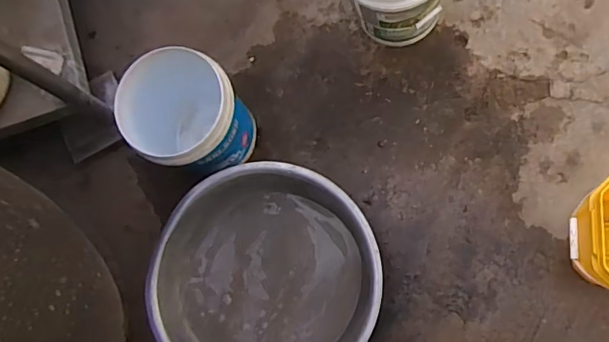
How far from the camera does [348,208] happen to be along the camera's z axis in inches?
45.15

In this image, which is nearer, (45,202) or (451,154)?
(45,202)

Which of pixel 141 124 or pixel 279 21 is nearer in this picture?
pixel 141 124

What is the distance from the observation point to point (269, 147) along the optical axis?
1368 millimetres

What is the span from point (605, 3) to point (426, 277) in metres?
0.841

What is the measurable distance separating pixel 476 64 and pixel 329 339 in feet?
2.647

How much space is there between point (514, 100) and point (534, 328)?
1.883ft

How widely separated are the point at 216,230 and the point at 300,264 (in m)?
0.224

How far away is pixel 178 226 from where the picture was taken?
3.989 ft

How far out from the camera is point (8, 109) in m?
1.333

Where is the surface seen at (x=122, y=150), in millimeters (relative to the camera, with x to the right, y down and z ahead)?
(-492, -51, 1451)

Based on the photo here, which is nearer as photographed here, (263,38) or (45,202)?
(45,202)

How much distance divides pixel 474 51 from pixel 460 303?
0.655 metres

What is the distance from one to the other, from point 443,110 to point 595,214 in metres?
0.492

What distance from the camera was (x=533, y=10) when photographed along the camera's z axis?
128.0 centimetres

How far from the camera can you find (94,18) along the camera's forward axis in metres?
1.540

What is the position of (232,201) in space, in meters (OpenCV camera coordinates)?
(-0.171, 0.080, 1.256)

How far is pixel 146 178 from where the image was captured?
142.2 cm

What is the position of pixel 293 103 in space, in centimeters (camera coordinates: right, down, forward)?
(-2.2, -18.1, 139.8)

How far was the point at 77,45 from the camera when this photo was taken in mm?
1448

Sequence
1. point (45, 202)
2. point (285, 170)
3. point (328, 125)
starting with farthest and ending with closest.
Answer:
point (328, 125) → point (285, 170) → point (45, 202)

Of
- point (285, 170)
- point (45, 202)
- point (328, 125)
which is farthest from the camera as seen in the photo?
point (328, 125)

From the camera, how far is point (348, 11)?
4.576 ft
